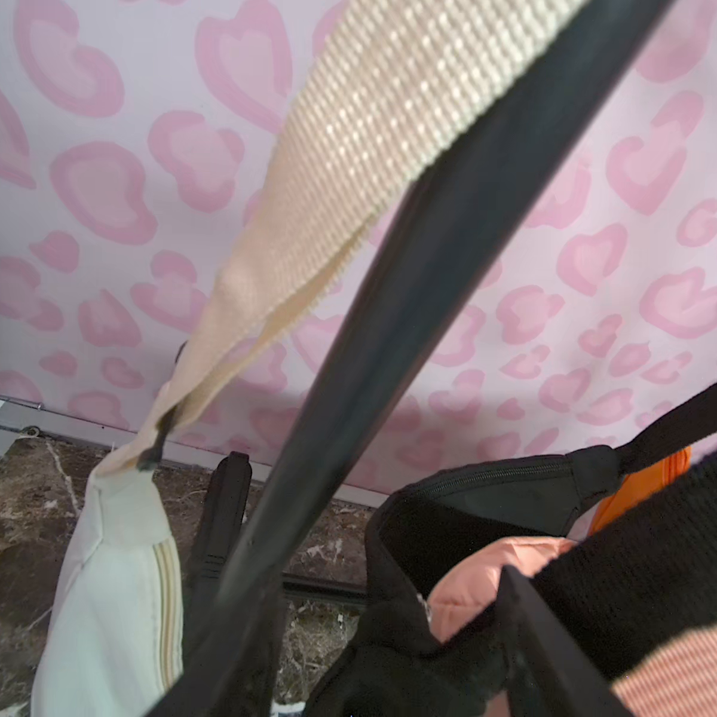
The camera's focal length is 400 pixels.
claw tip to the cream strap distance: 0.097 metres.
